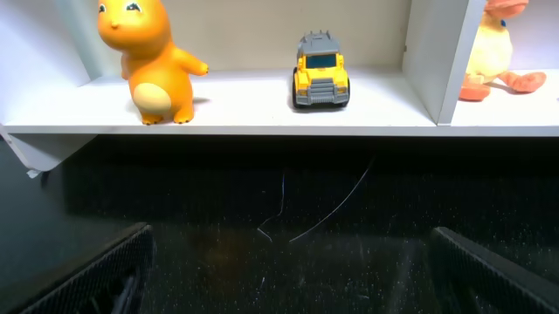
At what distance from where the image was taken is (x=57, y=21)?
0.430 metres

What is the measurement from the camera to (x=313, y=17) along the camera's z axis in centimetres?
41.2

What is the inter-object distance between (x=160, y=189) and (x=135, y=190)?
0.115 ft

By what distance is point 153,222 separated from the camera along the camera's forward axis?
0.331 m

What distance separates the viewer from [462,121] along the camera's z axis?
28.2 cm

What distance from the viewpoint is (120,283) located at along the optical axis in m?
0.083

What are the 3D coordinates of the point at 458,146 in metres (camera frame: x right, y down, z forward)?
(0.272, -0.017, 0.413)

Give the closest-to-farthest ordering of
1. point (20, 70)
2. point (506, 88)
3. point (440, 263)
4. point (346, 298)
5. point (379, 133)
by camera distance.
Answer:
point (440, 263) → point (346, 298) → point (379, 133) → point (506, 88) → point (20, 70)

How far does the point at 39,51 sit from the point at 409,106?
20.20 inches

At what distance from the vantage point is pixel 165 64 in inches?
11.51

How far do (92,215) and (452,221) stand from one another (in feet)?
1.366

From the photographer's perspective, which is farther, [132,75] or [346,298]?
[132,75]

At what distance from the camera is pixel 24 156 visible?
0.408m

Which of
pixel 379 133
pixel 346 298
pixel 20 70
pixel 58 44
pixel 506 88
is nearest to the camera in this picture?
pixel 346 298

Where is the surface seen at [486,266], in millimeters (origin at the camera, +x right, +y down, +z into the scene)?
(53, 27, 70)

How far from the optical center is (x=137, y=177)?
414 mm

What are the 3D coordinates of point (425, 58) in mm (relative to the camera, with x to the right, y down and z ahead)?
(173, -113, 319)

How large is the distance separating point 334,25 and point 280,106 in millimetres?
172

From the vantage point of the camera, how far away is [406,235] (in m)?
0.285

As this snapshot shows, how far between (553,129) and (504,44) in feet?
0.341

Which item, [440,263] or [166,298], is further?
[166,298]

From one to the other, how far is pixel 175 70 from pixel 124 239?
250 mm

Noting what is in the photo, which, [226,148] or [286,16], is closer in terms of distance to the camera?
[286,16]
